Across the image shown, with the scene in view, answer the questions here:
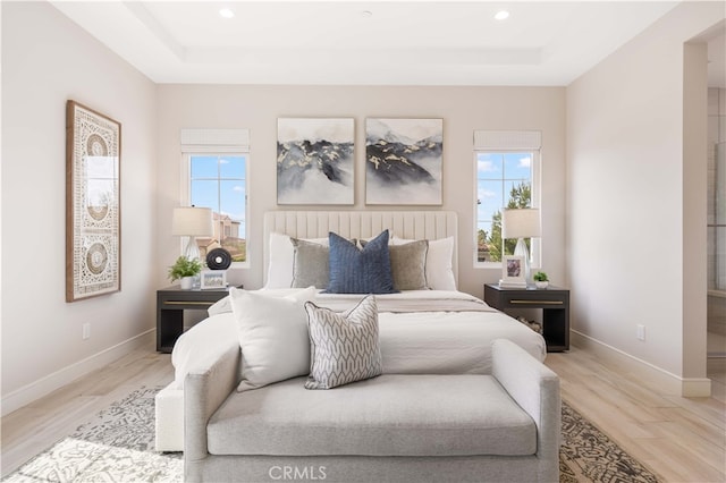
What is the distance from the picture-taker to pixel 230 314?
97.7 inches

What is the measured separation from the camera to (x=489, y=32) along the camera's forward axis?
360 centimetres

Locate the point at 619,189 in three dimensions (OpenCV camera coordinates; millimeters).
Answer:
(2197, -441, 3578)

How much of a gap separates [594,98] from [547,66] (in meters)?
0.54

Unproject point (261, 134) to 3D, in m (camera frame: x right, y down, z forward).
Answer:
(-1.07, -1.13, 4.40)

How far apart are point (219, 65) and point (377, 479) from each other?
3.74 metres

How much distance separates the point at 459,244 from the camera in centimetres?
446

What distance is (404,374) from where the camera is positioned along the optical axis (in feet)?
6.99

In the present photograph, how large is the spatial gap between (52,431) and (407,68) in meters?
3.85

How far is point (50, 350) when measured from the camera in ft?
9.59

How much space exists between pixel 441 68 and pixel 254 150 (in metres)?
2.06

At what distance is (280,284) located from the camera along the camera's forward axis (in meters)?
3.68

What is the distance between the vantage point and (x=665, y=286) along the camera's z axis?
3.07m

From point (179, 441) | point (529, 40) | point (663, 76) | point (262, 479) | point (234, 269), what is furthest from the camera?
point (234, 269)

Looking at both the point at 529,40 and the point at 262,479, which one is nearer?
the point at 262,479

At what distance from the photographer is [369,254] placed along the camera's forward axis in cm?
338

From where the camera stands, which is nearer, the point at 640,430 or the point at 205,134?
the point at 640,430

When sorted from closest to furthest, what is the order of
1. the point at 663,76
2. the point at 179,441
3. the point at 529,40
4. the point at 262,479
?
1. the point at 262,479
2. the point at 179,441
3. the point at 663,76
4. the point at 529,40

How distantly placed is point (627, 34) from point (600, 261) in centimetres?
192

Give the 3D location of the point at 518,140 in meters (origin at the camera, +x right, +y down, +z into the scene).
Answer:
(1.66, -1.08, 4.45)

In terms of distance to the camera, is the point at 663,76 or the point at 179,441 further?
the point at 663,76

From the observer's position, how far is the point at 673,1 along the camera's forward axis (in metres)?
2.90

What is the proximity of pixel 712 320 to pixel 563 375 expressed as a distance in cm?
134
